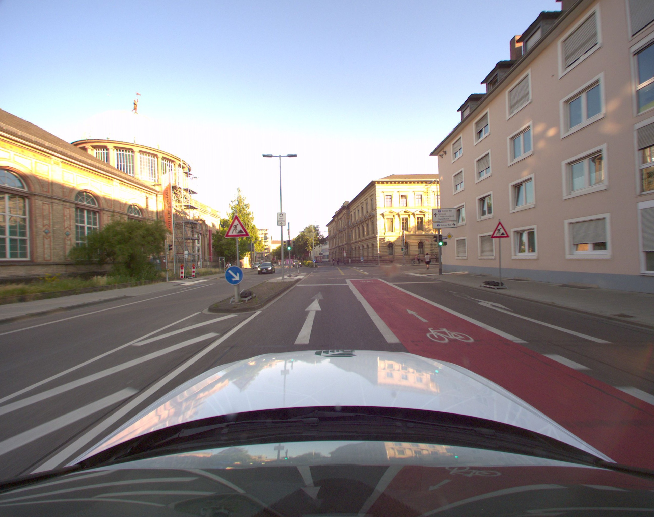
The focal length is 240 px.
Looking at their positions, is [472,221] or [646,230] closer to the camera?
[646,230]

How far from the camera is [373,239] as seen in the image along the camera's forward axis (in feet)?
166

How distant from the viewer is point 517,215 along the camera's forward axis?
1374 centimetres

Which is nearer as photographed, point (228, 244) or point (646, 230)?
point (646, 230)

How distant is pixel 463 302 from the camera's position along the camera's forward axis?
8207 mm

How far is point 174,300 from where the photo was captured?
10.7 metres

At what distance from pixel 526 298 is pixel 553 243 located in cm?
525

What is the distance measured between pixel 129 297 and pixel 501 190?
22.0 meters

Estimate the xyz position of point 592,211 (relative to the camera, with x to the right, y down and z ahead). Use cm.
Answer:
(1050, -179, 984)

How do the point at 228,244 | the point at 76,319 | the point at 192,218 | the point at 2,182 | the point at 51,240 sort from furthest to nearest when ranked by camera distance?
the point at 228,244 > the point at 192,218 > the point at 51,240 > the point at 2,182 > the point at 76,319

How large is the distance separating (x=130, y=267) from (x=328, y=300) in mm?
19367

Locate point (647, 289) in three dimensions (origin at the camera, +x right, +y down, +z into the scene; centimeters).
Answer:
(1059, 108, 819)

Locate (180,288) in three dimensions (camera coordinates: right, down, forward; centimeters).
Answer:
(-1041, 213, 1685)

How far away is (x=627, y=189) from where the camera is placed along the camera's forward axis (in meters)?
8.64

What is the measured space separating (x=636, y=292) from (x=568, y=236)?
10.9 ft

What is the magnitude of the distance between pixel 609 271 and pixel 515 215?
5.44m

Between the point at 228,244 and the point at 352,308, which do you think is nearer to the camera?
the point at 352,308

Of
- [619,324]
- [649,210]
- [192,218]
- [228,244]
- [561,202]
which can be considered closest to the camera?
[619,324]

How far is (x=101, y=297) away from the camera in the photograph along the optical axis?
12.3 metres

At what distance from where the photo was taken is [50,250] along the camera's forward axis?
17418mm

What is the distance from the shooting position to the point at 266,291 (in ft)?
35.0

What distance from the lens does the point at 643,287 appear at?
27.3ft

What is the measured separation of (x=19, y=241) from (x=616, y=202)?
31.6 meters
